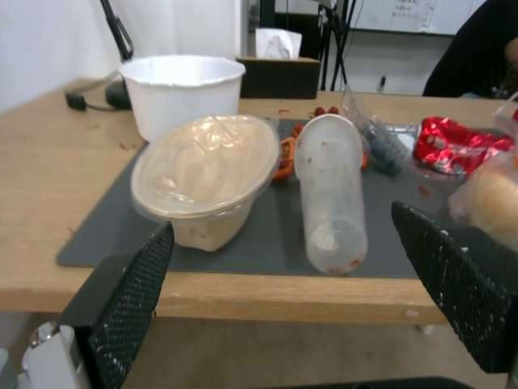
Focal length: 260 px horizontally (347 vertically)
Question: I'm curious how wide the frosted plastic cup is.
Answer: Approx. 0.063 m

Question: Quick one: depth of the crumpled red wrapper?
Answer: Approx. 0.430 m

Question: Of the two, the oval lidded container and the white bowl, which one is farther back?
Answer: The white bowl

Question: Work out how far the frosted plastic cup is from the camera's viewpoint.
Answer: Approx. 0.252 m

